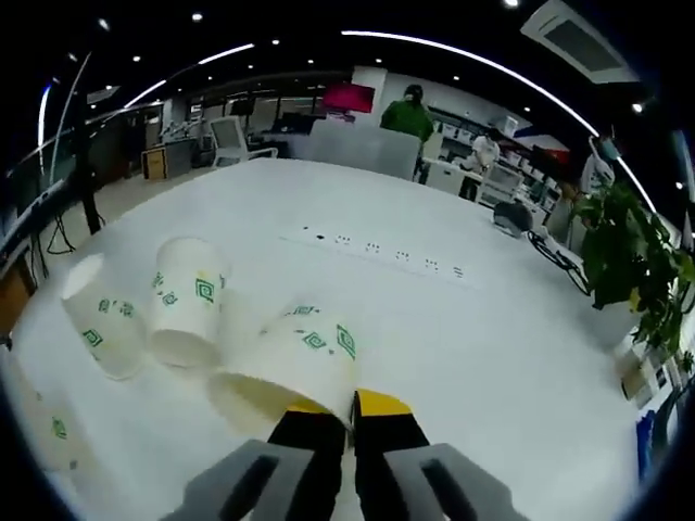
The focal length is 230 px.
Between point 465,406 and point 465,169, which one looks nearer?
point 465,406

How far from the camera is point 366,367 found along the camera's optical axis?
169 millimetres

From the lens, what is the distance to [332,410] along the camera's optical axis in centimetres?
8.1

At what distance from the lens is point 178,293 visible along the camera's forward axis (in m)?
0.123

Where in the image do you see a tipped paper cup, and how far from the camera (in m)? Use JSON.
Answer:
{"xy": [291, 358], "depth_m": 0.092}

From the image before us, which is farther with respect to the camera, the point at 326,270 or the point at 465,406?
the point at 326,270

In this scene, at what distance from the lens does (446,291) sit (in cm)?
26.5

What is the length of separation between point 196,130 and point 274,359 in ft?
18.398

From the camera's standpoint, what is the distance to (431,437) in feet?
0.407

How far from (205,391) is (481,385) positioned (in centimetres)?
22.4

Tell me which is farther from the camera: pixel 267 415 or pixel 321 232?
pixel 321 232

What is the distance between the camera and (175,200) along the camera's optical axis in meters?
0.400

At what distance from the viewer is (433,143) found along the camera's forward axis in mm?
2114

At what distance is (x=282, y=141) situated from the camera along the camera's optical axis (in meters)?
3.263

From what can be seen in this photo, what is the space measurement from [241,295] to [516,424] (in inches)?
11.33

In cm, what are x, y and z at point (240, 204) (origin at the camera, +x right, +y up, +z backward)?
(-21.1, 14.2, -39.4)

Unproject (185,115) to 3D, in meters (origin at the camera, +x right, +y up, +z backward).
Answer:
(-3.900, 3.868, -3.323)

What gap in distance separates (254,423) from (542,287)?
491mm
